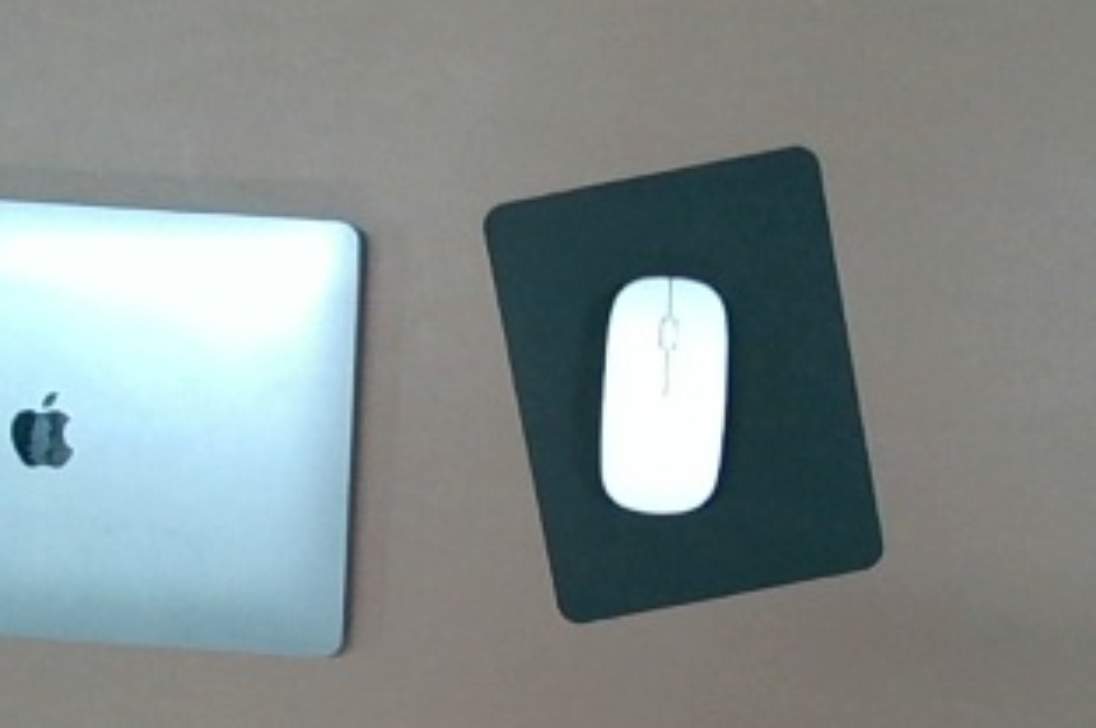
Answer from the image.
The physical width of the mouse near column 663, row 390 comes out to 0.058 meters.
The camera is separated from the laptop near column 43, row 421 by 0.657 meters.
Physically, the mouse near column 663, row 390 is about 0.111 meters in length.
